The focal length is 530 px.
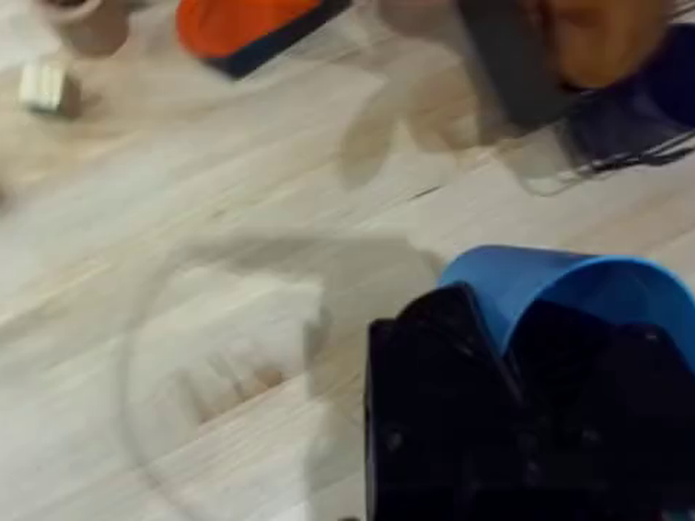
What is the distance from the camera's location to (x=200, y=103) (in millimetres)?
444

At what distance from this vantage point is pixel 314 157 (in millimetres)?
452

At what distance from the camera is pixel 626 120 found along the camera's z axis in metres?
0.39

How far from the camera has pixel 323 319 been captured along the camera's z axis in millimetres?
438

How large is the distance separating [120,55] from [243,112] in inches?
4.27

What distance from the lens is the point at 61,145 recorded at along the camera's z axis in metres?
0.43

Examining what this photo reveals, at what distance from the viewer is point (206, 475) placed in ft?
1.36

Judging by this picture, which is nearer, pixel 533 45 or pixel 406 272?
pixel 533 45

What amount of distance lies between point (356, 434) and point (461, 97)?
0.31 metres

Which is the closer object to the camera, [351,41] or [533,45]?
[533,45]

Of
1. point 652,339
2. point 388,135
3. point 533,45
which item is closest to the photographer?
point 652,339

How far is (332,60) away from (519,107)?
0.17 meters

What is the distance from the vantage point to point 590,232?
477mm

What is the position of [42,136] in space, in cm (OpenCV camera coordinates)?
(-24.3, -9.9, 42.6)

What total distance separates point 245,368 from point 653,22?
35.4 centimetres

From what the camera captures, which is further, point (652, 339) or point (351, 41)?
point (351, 41)

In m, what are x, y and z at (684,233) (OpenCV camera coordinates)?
(0.315, -0.025, 0.488)

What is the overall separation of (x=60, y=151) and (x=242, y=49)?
0.17 meters

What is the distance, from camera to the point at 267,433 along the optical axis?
0.42 metres

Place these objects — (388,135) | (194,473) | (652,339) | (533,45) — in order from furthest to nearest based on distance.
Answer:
1. (388,135)
2. (194,473)
3. (533,45)
4. (652,339)

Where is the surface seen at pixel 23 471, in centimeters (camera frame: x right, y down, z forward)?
(-24.4, 15.9, 40.0)

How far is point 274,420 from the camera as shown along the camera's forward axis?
1.393ft

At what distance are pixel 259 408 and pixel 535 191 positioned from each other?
30.5cm
